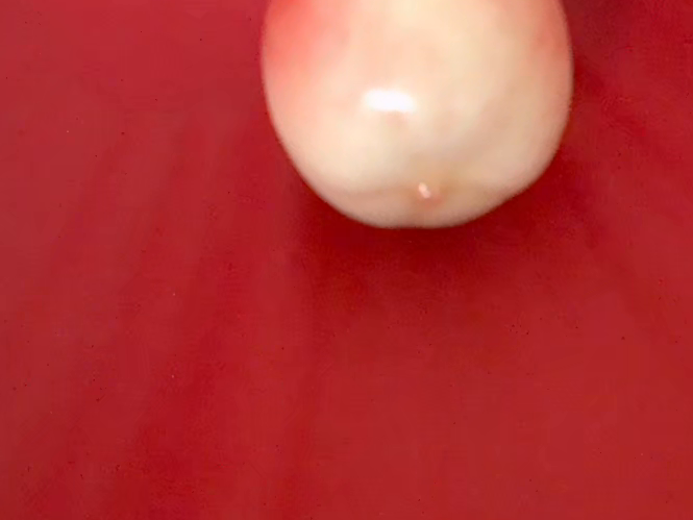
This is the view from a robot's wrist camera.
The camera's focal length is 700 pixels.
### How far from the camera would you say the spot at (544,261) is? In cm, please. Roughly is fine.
8 cm

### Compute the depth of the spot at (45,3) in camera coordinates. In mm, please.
107 mm

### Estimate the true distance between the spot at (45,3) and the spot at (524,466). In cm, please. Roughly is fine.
9 cm

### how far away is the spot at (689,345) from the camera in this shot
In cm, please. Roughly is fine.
7 cm

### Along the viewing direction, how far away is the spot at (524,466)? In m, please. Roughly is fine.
0.07 m

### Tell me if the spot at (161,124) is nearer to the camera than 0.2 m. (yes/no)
Yes

